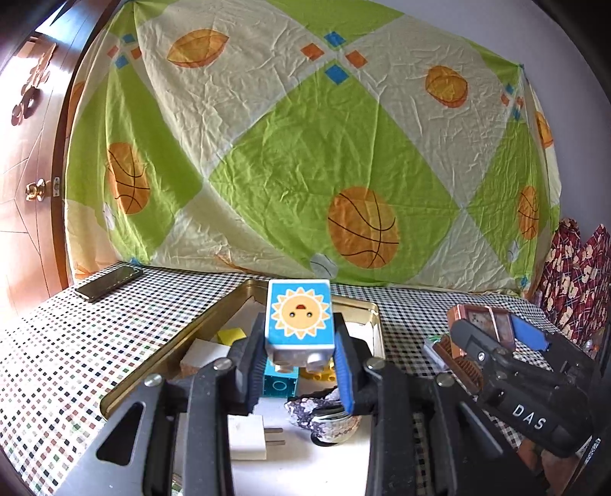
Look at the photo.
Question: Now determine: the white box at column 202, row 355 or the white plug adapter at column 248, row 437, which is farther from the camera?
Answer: the white box

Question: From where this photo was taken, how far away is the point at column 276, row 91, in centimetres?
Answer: 35 cm

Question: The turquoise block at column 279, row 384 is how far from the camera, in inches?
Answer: 7 in

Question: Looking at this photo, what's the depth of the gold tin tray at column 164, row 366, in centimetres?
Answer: 17 cm

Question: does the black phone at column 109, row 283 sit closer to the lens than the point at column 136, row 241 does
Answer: yep

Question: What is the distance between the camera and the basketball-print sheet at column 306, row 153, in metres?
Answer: 0.38 m

